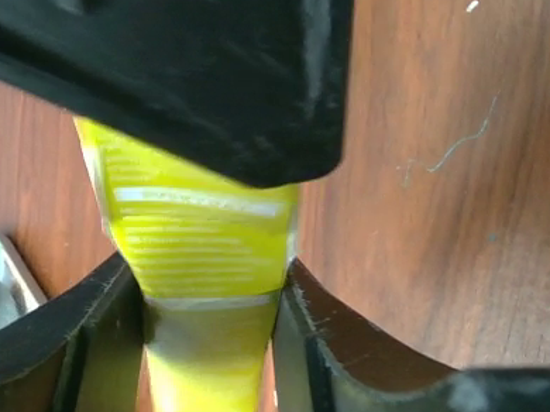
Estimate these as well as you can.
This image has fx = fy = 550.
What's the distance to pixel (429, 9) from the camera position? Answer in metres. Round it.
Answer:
I'd say 0.23 m.
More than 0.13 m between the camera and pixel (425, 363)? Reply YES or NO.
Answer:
NO
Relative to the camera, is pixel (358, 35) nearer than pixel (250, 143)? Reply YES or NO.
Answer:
NO
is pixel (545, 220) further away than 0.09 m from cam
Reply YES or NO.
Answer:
YES
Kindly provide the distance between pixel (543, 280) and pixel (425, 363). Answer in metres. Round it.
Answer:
Around 0.16 m.
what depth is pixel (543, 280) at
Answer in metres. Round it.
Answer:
Roughly 0.21 m.
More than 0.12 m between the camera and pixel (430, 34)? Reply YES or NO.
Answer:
YES
